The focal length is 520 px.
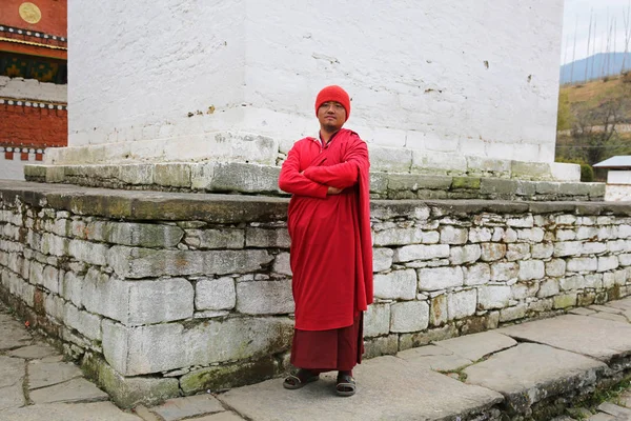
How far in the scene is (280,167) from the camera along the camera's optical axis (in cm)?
372

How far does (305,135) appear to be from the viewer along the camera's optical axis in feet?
13.4

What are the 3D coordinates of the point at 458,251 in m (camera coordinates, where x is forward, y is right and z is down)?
(4.34, 1.19, 0.34)

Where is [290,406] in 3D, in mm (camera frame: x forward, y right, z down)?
(2828, -135, 1072)

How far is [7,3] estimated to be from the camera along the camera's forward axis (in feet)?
29.4

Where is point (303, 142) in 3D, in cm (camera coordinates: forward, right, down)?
(303, -7, -40)

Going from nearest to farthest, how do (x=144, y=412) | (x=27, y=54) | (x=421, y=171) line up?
1. (x=144, y=412)
2. (x=421, y=171)
3. (x=27, y=54)

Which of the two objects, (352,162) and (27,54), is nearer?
(352,162)

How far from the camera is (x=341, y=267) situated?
282 centimetres

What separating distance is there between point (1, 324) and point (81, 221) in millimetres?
1758

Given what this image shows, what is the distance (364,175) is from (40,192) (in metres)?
2.68

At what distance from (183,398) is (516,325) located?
3.31 meters

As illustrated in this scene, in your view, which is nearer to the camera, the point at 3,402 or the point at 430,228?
the point at 3,402

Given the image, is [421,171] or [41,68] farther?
[41,68]

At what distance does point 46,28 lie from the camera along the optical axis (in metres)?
9.35

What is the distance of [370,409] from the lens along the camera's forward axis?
282 cm

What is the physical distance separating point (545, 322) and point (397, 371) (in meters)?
2.31

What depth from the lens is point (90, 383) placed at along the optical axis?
3.09 metres

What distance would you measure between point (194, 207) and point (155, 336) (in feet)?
2.38

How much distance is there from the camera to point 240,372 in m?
3.12

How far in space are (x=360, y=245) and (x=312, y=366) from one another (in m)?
0.72

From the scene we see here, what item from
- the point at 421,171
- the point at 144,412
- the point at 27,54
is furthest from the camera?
the point at 27,54

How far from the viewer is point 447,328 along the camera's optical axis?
14.2ft
